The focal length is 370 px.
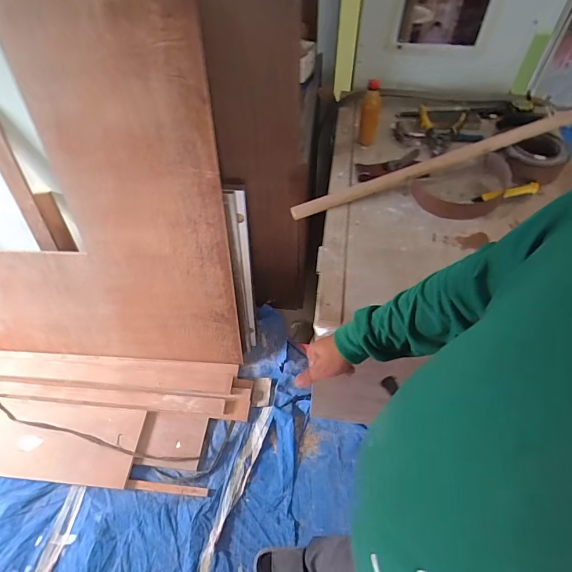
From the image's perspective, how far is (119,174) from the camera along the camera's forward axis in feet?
3.30

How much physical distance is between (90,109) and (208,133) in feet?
1.01

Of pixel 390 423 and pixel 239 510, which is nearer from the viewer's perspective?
pixel 390 423

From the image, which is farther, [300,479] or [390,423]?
[300,479]

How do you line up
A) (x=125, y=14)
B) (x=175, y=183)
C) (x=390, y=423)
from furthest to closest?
(x=175, y=183) > (x=125, y=14) > (x=390, y=423)

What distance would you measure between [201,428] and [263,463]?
0.833 feet

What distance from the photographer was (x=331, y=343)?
61.1 cm

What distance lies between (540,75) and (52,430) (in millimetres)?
2946

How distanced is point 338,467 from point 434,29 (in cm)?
142.7

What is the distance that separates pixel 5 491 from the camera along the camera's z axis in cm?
123.7

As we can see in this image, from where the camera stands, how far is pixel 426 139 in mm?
1050

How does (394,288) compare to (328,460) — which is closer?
(394,288)

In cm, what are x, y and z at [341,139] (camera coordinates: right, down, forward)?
(16.5, -43.6, 110.6)

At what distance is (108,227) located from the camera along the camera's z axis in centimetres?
112.1

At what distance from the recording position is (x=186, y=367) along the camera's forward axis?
4.749ft

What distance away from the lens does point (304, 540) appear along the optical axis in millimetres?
1150

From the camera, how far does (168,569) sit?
1106 millimetres

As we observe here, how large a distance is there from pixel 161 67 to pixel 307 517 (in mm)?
1325

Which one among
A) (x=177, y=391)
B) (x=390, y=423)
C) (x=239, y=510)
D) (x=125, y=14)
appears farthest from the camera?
(x=177, y=391)

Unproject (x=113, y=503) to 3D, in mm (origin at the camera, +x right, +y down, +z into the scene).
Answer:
(-556, 699, 1197)

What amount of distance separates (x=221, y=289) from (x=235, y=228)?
0.698ft

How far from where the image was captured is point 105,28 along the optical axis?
31.21 inches

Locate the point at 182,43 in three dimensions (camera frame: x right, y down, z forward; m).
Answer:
(-0.222, -0.520, 0.798)
